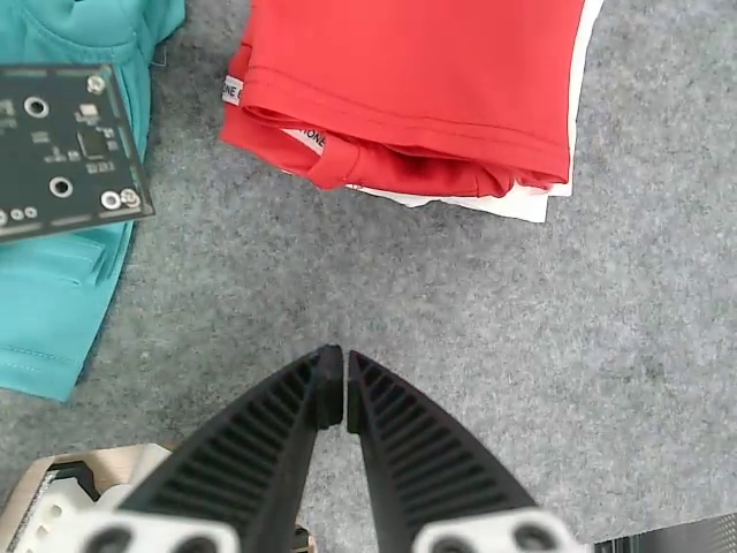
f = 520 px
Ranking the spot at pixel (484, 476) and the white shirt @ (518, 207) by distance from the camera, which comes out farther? the white shirt @ (518, 207)
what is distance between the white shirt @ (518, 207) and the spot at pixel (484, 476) approximately 204mm
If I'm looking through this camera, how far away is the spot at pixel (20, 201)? approximately 112mm
